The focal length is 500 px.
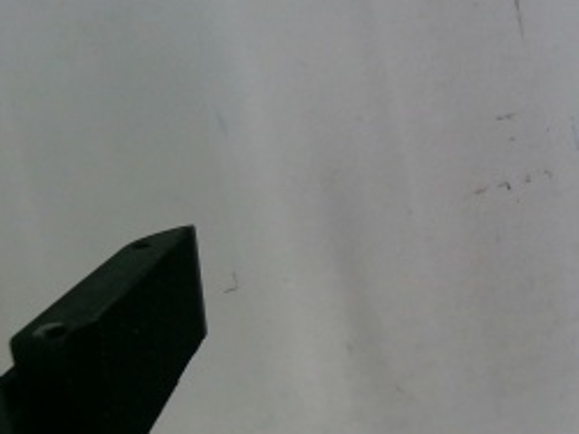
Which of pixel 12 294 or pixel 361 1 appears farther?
pixel 12 294

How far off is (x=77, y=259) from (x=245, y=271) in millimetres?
65

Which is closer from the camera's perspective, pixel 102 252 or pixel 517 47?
pixel 517 47

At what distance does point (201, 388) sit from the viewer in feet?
0.691

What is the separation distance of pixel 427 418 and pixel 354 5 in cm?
17.0

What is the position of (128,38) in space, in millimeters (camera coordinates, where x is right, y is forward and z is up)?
(-60, 202, 68)

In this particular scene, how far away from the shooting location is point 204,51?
20.0cm

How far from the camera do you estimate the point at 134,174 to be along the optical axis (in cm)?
20.6

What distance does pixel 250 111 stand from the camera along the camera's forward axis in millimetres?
200

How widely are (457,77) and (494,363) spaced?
0.119 metres

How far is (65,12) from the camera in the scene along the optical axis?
204 mm

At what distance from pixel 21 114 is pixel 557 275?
0.221 m

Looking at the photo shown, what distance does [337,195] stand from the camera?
20.0 cm

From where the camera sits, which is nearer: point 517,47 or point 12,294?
point 517,47

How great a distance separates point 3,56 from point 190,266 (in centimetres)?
15.7

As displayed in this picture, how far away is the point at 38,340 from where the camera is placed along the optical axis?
0.065 meters

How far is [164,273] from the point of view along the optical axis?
0.286ft

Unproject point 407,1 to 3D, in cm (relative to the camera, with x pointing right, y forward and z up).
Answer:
(4.6, 19.2, 8.4)

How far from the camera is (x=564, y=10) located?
186mm

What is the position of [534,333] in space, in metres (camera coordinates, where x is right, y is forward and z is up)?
(0.102, 0.197, -0.049)

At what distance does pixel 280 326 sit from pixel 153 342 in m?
0.126
